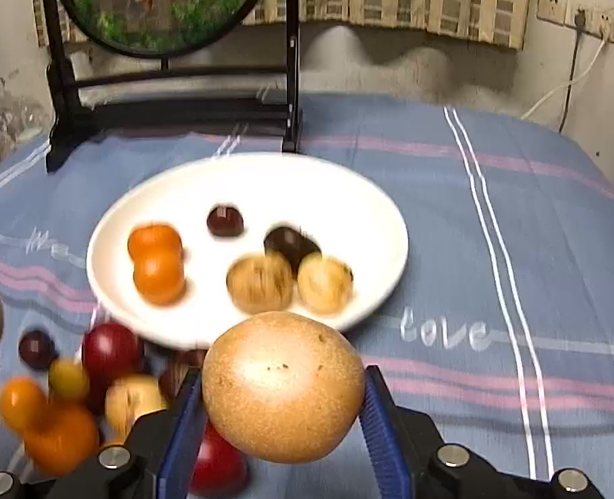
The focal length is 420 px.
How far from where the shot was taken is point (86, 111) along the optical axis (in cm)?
53.3

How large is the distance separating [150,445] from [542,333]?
0.924 ft

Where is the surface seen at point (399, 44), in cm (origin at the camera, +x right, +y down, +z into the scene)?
(25.3, -55.7, 100.8)

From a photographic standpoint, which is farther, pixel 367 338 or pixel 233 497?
pixel 367 338

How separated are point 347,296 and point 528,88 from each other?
1.044m

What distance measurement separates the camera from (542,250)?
0.341 m

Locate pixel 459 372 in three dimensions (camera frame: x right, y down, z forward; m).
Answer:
(0.099, 0.078, 0.248)

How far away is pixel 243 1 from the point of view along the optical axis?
1.435 ft

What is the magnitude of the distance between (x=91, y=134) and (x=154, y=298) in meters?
0.439

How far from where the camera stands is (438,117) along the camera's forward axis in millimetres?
577

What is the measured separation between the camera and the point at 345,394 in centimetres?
10.1

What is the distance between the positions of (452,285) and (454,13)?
788 mm

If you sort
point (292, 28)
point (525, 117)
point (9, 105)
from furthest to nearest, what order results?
1. point (9, 105)
2. point (525, 117)
3. point (292, 28)

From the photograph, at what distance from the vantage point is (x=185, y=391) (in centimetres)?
10.3

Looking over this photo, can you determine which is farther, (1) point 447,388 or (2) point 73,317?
(2) point 73,317

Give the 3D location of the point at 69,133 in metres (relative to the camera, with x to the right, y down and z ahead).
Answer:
(-0.350, -0.179, 0.529)

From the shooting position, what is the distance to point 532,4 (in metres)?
0.850

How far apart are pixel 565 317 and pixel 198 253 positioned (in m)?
0.306

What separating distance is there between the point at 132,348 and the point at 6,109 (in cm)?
157.3

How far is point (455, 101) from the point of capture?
1.066 metres

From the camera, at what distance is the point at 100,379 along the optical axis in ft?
0.685

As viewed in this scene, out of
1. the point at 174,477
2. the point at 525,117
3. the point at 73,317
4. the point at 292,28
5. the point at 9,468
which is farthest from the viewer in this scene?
the point at 525,117
